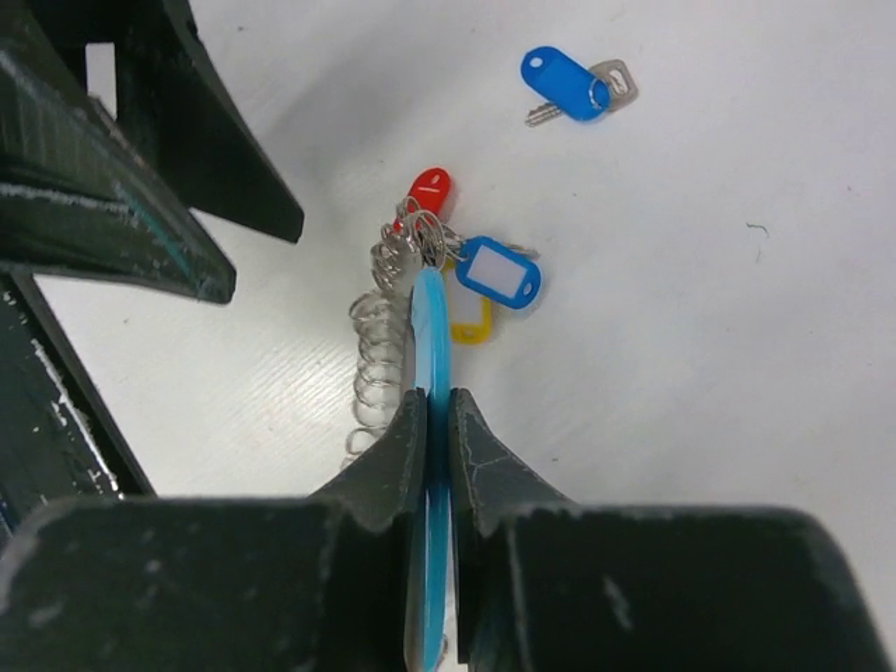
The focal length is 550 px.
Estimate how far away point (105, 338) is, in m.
0.29
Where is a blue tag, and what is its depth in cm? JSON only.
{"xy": [496, 272], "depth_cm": 24.7}
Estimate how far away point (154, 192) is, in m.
0.15
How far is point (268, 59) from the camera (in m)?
0.29
